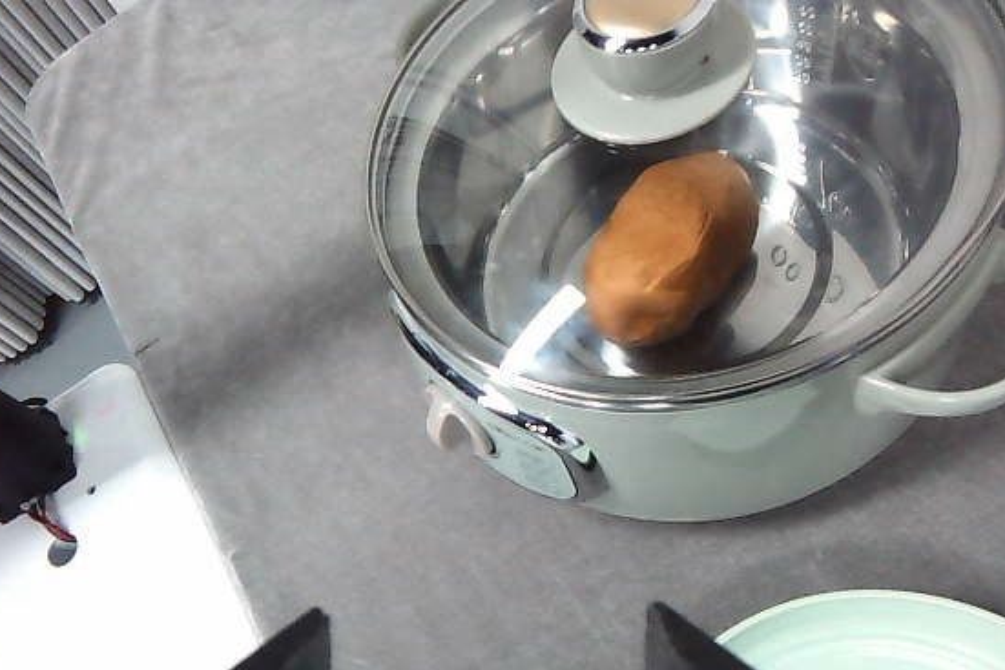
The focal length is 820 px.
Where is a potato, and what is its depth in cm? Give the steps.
Position in the image: (673, 245)
Edges: (607, 336), (734, 162)
Apparent span = sqrt((734 - 607)**2 + (336 - 162)**2) = 215 px
True span ~ 8.9 cm
Depth = focal length * true span / apparent span = 820 * 8.9 / 215 = 33.9 cm
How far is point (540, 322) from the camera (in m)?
0.41
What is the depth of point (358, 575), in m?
0.42
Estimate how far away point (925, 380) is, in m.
0.28
